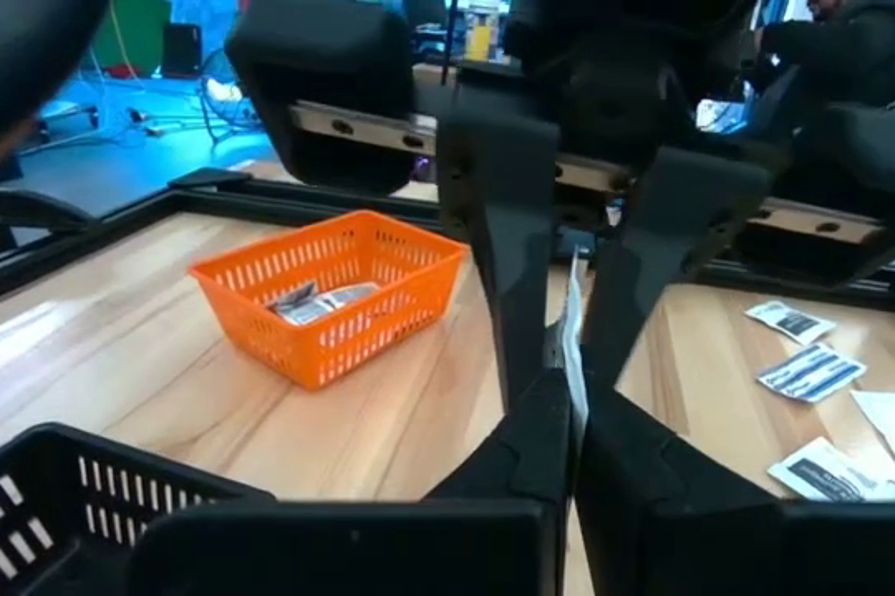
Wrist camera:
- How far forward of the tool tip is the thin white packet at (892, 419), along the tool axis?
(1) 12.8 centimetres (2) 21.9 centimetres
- (2)
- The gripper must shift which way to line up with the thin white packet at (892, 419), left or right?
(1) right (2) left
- (1)
